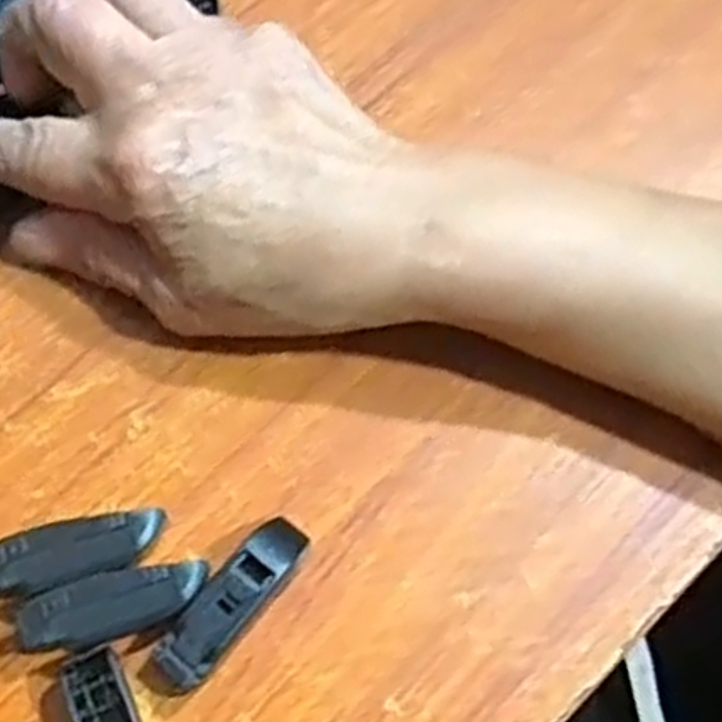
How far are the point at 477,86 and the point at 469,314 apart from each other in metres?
0.110

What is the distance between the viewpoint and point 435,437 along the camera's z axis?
34.8 cm

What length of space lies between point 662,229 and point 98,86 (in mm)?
166

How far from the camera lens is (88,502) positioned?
0.335 meters

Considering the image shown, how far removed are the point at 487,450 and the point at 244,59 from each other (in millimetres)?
138

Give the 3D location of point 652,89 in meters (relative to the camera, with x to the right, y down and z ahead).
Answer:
(0.099, -0.092, 0.397)

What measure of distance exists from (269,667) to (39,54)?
193 mm

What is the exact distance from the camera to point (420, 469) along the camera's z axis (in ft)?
1.129

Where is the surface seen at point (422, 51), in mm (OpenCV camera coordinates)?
(21, -108, 401)

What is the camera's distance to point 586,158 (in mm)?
386

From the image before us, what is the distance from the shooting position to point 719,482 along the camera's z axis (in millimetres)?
347

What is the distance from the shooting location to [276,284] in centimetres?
31.8

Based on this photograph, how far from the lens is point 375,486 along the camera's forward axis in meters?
0.341

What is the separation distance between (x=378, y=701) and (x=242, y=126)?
0.553ft

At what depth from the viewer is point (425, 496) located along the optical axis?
1.120ft

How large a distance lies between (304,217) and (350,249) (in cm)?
1.6

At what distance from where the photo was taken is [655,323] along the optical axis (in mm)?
317

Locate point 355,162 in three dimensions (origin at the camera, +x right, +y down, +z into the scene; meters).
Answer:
(-0.002, -0.057, 0.325)
